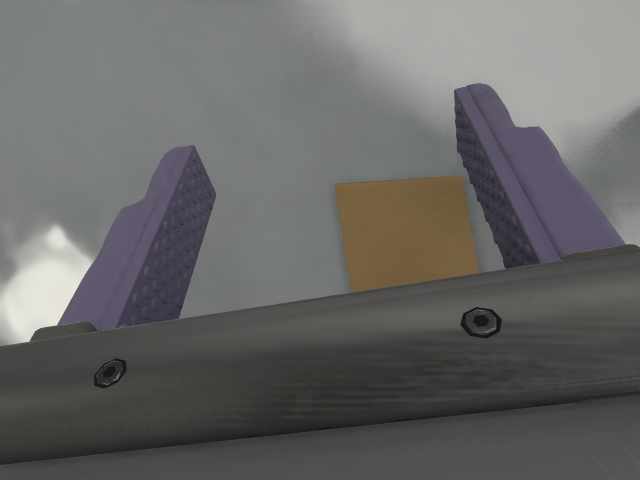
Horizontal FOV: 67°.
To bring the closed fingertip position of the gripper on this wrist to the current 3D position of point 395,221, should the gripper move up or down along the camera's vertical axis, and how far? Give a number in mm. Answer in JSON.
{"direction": "down", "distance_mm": 21}

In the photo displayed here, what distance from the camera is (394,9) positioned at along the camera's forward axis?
9.09 inches

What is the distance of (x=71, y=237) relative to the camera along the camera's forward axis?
25.7 centimetres

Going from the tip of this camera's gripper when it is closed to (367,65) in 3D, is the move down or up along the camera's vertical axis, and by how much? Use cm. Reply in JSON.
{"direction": "up", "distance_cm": 5.5}

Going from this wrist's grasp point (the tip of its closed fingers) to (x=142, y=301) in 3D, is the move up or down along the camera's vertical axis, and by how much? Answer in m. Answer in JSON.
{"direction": "down", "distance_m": 0.043}

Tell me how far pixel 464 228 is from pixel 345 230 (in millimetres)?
54

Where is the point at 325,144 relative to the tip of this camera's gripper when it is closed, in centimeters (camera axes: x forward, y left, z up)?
(8.4, -0.1, 1.7)

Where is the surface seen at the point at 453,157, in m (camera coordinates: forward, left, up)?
(0.223, -0.062, 0.038)

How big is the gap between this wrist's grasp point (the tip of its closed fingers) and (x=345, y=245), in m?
0.085

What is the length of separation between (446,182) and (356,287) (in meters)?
0.064

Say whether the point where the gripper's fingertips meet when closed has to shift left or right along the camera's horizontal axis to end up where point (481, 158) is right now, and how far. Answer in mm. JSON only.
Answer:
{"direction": "right", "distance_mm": 36}

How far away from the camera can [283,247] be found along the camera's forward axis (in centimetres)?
23.6

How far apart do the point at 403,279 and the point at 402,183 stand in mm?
45

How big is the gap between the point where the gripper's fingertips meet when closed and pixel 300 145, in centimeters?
8.9

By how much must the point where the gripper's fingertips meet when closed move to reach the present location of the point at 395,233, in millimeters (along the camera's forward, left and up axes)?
(74, -33, -26)

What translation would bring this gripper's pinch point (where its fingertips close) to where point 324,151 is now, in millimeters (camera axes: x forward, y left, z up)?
(84, 0, 14)

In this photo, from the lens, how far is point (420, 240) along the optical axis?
222 mm

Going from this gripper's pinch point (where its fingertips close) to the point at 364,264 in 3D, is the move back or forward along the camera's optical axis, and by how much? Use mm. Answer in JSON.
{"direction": "forward", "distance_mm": 76}

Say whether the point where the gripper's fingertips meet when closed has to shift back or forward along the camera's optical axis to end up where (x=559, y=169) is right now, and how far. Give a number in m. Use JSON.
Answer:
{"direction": "back", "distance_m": 0.051}

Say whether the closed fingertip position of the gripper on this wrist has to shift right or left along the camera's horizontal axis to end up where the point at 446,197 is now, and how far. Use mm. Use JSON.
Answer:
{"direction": "right", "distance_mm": 56}
